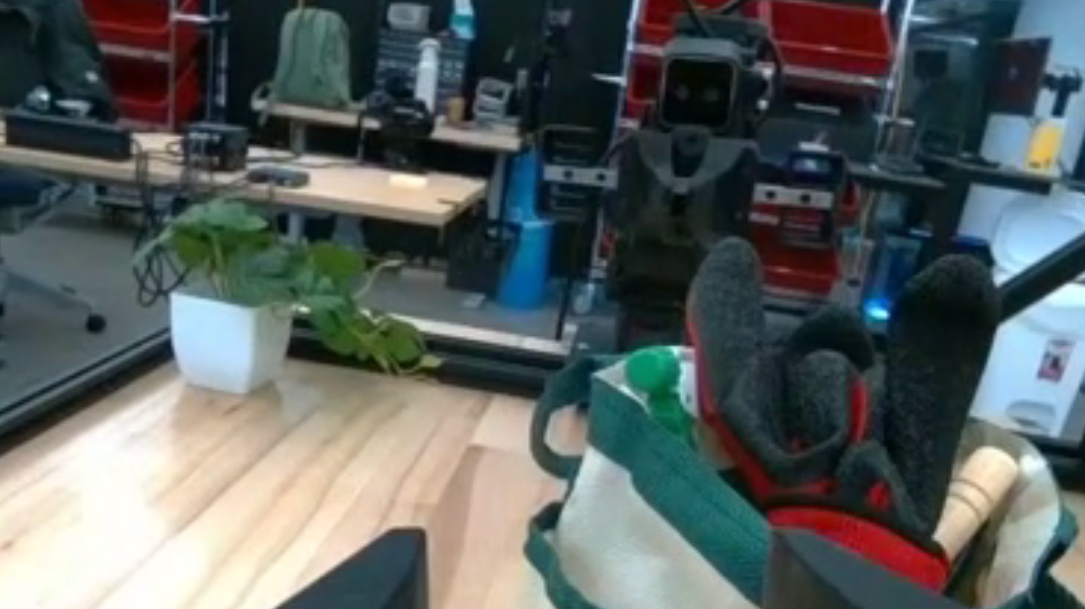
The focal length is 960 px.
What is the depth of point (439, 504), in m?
0.567
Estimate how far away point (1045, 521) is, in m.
0.304
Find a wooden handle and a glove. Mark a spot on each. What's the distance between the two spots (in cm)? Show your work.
Wooden handle: pixel (985, 480), depth ~ 32.3 cm
Glove: pixel (835, 424), depth ~ 28.7 cm
Offset in the image plane ~ 6.6 cm
Depth offset = 32.3 - 28.7 = 3.6 cm
Total distance = sqrt(offset in the image plane**2 + depth offset**2) = sqrt(6.6**2 + 3.6**2) = 7.5 cm
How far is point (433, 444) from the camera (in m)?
0.656
